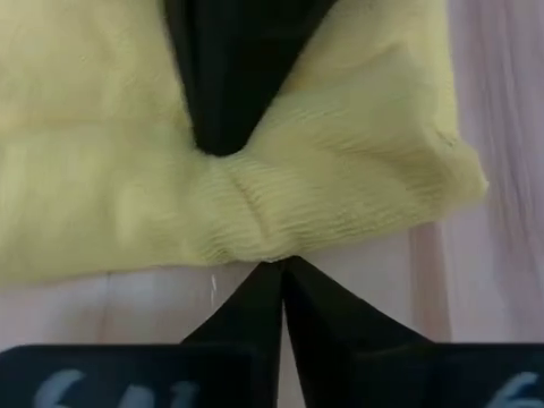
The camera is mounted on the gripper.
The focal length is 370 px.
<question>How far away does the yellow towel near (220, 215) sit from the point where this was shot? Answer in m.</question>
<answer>0.093 metres from the camera.</answer>
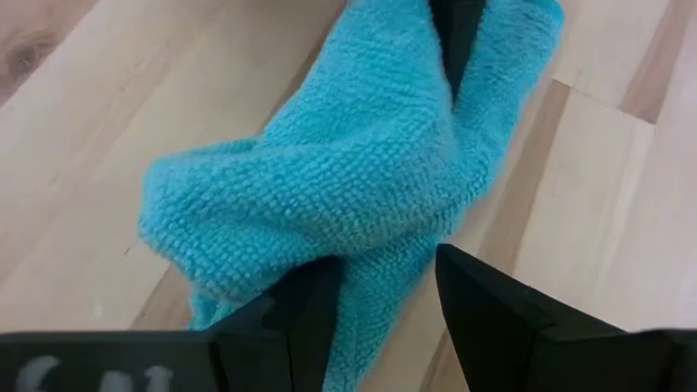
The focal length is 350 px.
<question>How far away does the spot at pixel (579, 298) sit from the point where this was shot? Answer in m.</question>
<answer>0.123 metres from the camera.</answer>
